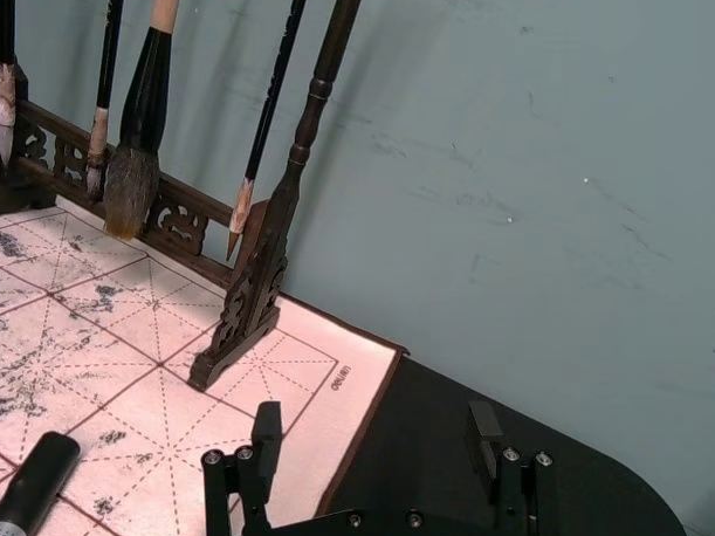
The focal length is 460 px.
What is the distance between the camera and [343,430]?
32.5cm

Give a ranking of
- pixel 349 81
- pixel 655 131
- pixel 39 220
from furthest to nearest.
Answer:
1. pixel 39 220
2. pixel 349 81
3. pixel 655 131

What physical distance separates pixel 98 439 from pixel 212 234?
8.97 inches

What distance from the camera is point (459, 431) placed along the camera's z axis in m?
0.37

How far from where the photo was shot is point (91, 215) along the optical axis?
0.45 meters

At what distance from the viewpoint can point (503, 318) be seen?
0.41 meters

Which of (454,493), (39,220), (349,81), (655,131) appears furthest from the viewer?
(39,220)

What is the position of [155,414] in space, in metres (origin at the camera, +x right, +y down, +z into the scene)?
(-0.125, 0.091, 0.282)

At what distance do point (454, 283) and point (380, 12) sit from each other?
0.23 metres

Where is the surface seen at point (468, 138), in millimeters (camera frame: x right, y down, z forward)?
(89, -104, 371)

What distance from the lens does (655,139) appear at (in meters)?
0.34

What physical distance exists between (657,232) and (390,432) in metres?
0.26

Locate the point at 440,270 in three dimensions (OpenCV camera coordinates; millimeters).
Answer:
(74, 3, 410)

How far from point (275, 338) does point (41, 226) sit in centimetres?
23.5

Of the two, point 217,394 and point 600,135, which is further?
point 600,135

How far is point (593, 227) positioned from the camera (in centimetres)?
36.5

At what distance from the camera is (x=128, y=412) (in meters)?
0.28

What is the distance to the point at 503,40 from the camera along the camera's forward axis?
342mm

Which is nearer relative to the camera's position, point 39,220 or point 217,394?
point 217,394

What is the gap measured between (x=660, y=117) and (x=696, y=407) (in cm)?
24.3

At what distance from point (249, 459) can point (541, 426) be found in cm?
34.8

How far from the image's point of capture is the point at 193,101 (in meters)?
0.42

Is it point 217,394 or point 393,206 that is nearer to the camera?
point 217,394
